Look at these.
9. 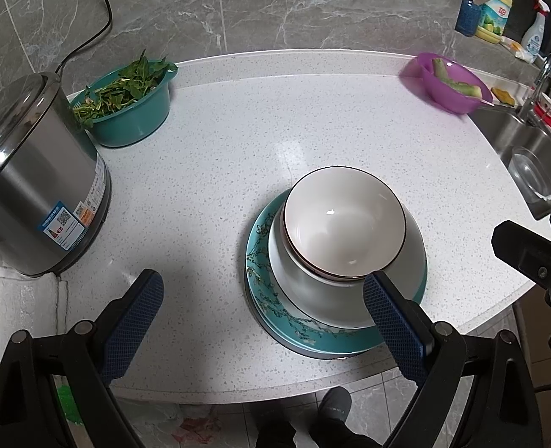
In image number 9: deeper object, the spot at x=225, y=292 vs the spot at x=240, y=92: the spot at x=240, y=92
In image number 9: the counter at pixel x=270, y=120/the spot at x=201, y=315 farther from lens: the counter at pixel x=270, y=120
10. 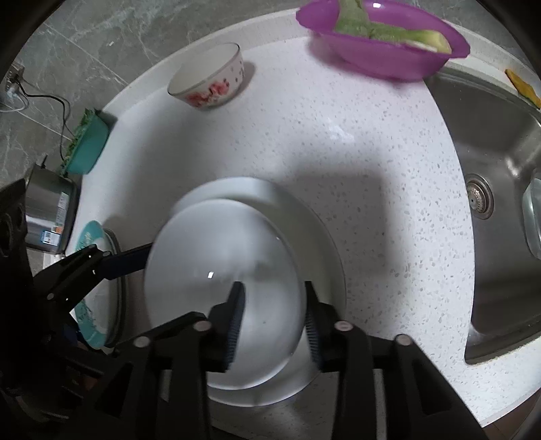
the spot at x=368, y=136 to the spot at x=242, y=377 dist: 8.7 inches
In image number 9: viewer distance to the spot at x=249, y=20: 16.7 inches
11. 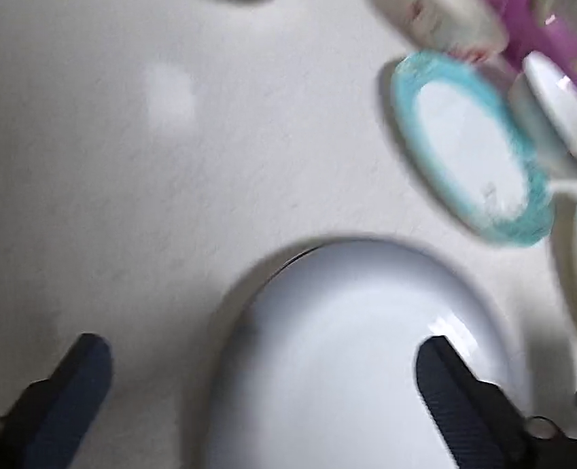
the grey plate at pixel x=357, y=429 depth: 7.1 inches
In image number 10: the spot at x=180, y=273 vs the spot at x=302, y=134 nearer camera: the spot at x=180, y=273
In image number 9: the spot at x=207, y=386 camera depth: 8.3 inches
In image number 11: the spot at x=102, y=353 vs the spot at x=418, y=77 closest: the spot at x=102, y=353
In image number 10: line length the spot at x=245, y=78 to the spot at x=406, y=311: 13.7 inches
